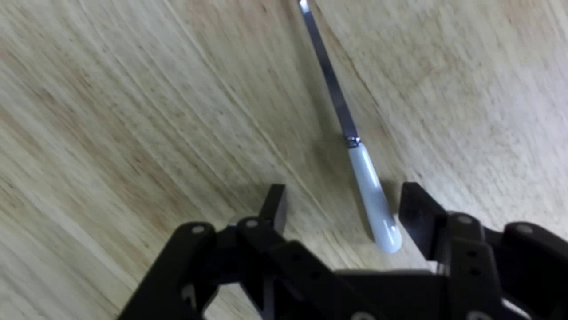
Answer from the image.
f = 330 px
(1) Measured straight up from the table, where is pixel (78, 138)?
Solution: Around 0.0 cm.
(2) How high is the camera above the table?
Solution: Around 15.5 cm.
